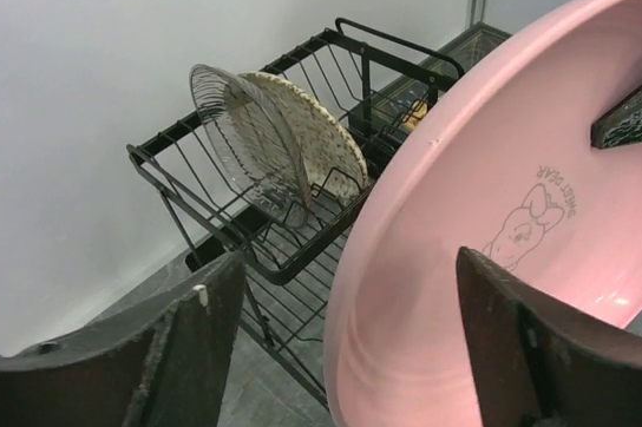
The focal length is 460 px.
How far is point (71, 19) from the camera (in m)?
0.435
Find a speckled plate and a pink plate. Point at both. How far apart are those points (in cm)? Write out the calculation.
Speckled plate: pixel (331, 153), depth: about 37.8 cm
Pink plate: pixel (498, 175), depth: about 16.0 cm
Gap in the image plane: about 7.6 cm
Depth gap = 37.8 - 16.0 = 21.8 cm
Total distance = sqrt(gap in the image plane^2 + depth gap^2) = sqrt(7.6^2 + 21.8^2) = 23.1 cm
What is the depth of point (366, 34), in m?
0.754
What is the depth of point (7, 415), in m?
0.052
